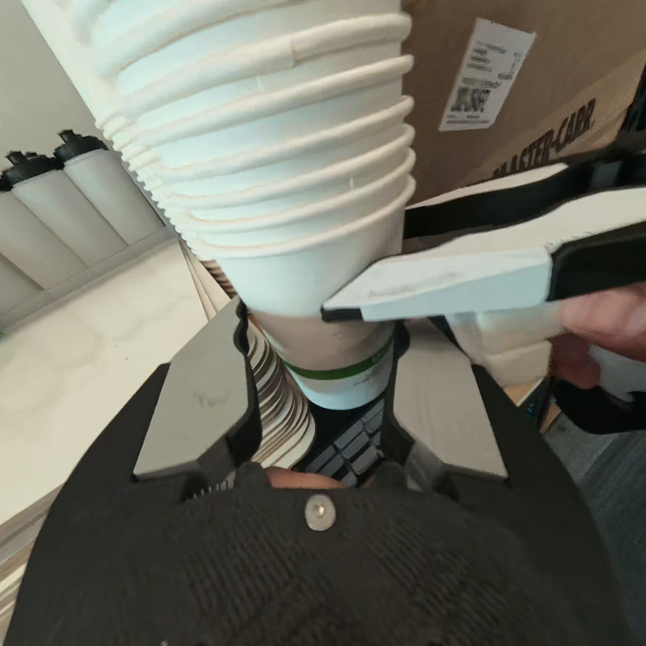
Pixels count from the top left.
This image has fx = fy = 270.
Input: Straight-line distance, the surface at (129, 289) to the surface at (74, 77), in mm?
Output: That's roughly 159 millimeters.
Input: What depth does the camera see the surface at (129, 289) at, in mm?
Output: Depth: 269 millimeters.
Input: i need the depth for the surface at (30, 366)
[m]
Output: Somewhere near 0.215 meters.
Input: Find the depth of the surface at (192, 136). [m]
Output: The camera is 0.066 meters from the surface at (192, 136).
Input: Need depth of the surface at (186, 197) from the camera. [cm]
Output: Approximately 7.8 centimeters.
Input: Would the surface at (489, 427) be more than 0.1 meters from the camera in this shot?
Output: No.
